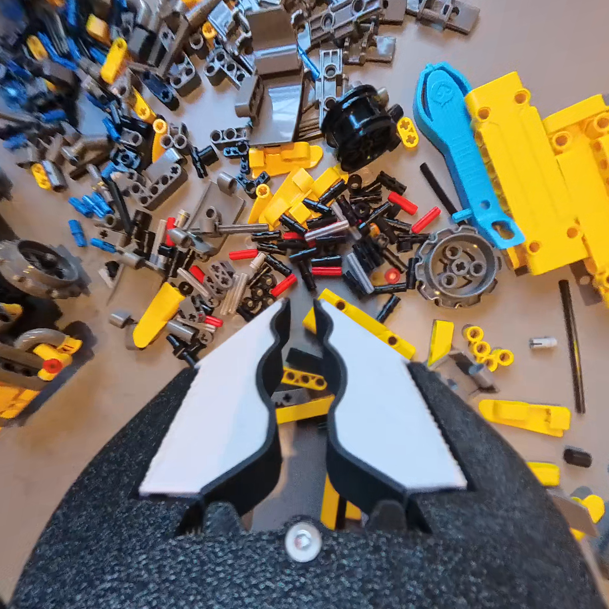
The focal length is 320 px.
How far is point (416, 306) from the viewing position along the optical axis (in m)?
0.169

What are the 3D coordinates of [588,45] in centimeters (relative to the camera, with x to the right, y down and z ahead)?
(13.5, -12.1, 16.5)

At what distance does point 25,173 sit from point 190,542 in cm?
25.2

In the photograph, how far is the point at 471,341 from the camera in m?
0.158

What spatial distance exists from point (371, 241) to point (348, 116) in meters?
0.056

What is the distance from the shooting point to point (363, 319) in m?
0.165

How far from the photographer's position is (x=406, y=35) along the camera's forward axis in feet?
0.588

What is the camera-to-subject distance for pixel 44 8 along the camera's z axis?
210mm

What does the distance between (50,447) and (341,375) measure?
21.2 centimetres

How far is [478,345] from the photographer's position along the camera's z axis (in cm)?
15.8

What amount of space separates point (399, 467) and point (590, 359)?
15.0 centimetres

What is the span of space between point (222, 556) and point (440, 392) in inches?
2.54

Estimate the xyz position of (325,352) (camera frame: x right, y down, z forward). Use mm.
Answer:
(7, 17, 106)

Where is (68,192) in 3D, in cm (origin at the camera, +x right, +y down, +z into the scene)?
(-14.3, -6.6, 20.4)

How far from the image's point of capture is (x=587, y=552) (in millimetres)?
148

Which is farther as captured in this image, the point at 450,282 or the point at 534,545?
the point at 450,282

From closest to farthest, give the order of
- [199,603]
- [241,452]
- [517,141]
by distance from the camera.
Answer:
[199,603] < [241,452] < [517,141]

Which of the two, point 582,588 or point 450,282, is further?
point 450,282

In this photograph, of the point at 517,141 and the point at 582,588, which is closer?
the point at 582,588

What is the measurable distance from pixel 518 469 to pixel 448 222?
0.133 m

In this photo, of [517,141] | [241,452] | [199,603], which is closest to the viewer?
[199,603]

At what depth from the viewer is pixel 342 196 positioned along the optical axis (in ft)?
0.561

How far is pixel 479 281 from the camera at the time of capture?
0.159m
